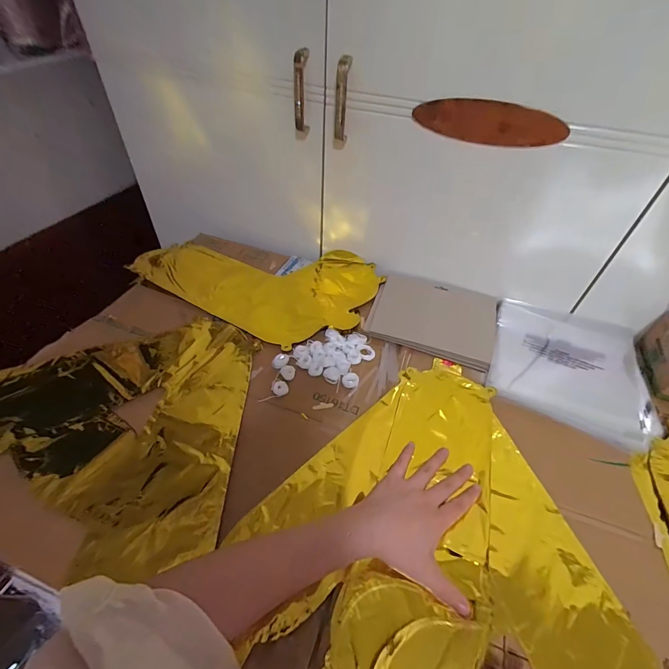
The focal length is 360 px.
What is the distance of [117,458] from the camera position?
15.91 inches

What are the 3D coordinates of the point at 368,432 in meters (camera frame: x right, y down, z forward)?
(0.043, 0.124, 0.449)

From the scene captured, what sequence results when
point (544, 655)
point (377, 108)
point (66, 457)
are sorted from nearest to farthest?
1. point (544, 655)
2. point (66, 457)
3. point (377, 108)

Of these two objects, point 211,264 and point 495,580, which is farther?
point 211,264

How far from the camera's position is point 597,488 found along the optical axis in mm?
430

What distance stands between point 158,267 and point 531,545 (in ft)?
2.256

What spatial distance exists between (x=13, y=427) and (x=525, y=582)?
1.956ft

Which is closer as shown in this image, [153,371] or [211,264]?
[153,371]

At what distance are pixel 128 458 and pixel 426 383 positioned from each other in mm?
382

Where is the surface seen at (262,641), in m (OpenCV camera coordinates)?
(-0.062, 0.265, 0.307)

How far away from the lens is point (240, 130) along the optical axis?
0.984 m

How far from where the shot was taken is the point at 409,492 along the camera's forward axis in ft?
1.235

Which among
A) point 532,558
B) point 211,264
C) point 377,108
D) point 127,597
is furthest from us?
point 211,264

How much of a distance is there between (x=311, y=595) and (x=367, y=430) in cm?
18.2

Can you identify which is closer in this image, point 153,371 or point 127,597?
point 127,597

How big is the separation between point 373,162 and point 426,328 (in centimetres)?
31.6

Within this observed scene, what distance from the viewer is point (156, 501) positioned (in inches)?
14.88

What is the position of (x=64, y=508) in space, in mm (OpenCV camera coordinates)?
(-279, 180, 367)

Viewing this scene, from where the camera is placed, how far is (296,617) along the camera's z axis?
319 mm

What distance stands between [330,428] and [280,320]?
0.203 meters

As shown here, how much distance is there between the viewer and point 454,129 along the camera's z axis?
0.485m

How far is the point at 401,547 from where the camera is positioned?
33.9 cm

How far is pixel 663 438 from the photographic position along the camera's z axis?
45.6cm
